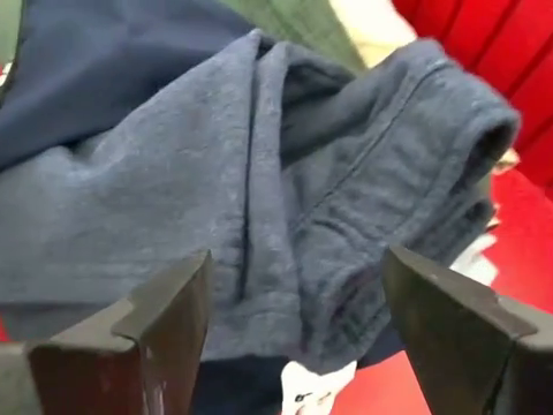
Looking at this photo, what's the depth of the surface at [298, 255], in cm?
14.1 cm
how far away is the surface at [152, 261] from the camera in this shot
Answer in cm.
14.1 cm
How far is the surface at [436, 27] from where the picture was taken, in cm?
28.4 cm
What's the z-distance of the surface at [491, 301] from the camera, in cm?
7.3 cm
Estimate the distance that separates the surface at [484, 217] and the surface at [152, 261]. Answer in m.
0.140 m
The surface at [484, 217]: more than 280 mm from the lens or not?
no
